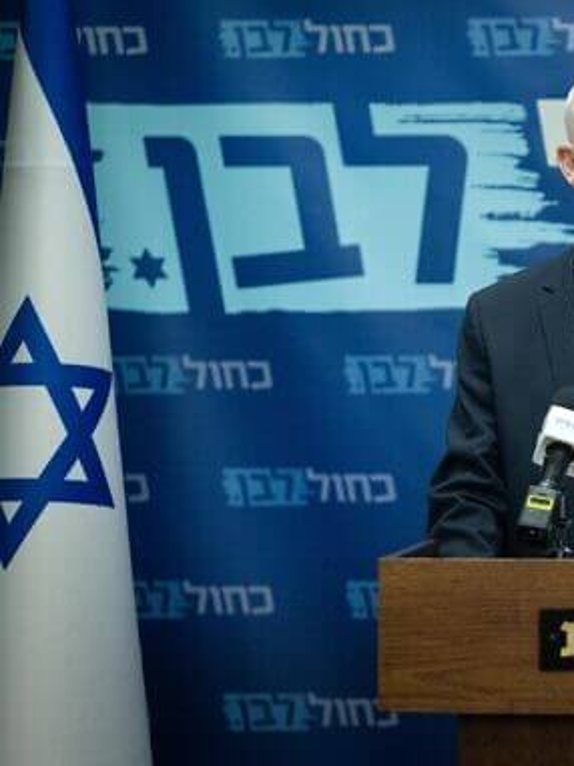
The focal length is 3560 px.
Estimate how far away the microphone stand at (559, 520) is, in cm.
482.0
